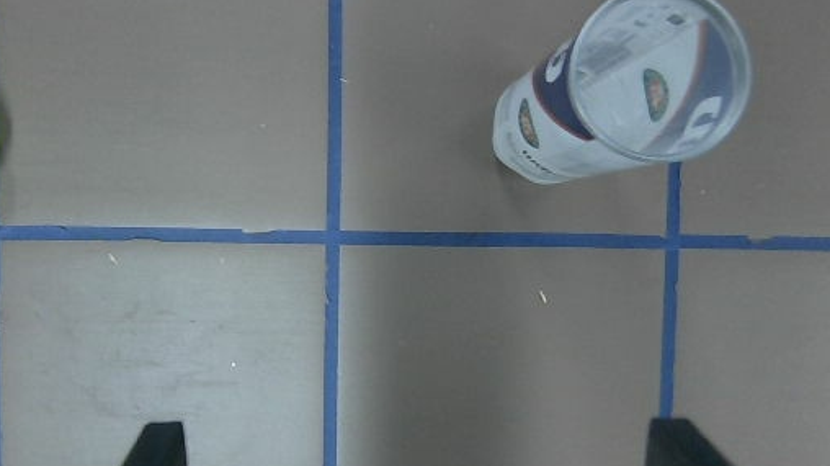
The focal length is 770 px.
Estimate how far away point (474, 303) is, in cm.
53.6
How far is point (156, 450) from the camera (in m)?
0.131
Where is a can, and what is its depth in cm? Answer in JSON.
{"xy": [649, 87], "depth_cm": 37.3}
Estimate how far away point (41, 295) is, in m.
0.531
